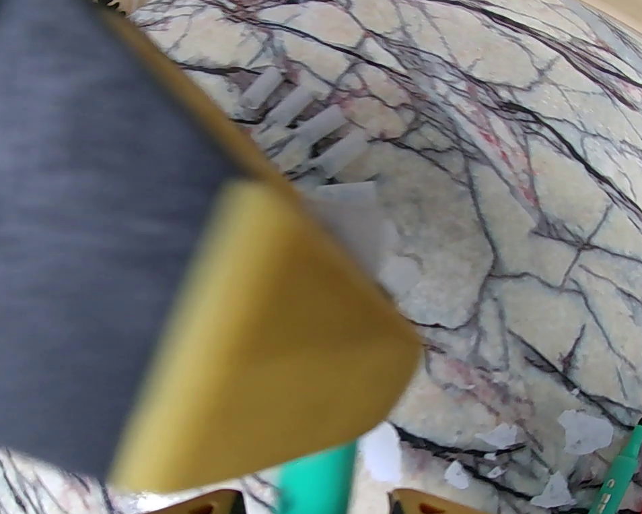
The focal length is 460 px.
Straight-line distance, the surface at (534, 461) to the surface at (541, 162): 18.8 centimeters.
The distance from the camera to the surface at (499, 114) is 29.3 centimeters.
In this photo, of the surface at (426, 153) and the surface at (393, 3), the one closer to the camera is the surface at (426, 153).
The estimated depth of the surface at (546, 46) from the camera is 32.1 centimeters.
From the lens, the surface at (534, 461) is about 19.4 centimeters away.
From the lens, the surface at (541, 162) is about 27.1 centimeters away.
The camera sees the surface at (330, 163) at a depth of 29.4 centimeters.
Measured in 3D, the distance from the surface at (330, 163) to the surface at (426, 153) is 6.4 centimeters.
